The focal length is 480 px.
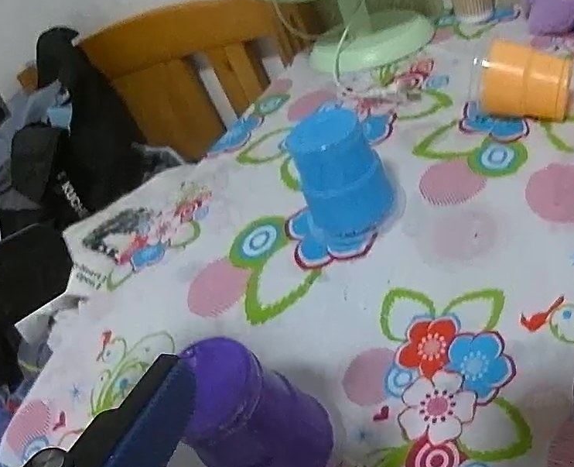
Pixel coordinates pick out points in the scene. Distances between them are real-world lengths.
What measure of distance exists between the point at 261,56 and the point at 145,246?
1.644ft

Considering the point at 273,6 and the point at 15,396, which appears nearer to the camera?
the point at 273,6

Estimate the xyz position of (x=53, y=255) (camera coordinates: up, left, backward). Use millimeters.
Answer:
(-6, 60, -112)

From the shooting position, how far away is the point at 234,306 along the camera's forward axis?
0.352m

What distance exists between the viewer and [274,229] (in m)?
0.398

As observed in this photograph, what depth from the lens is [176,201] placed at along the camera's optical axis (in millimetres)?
500

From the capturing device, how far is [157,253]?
44.4 centimetres

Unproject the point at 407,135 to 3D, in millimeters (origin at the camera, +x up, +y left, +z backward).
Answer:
(91, -109, -423)

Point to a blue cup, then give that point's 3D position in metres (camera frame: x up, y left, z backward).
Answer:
(337, 177), at (0.037, -0.034, -0.319)

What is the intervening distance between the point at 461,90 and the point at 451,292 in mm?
258

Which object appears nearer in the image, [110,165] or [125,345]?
[125,345]

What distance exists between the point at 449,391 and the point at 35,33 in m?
1.315

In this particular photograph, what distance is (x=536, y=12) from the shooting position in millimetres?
462

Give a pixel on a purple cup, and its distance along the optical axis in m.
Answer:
(255,420), 0.193 m

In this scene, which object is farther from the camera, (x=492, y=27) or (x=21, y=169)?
(x=21, y=169)

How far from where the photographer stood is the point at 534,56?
33.4cm

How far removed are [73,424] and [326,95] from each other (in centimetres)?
43.6

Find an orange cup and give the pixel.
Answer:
(527, 79)

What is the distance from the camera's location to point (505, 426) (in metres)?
0.207

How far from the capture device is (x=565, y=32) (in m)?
0.460
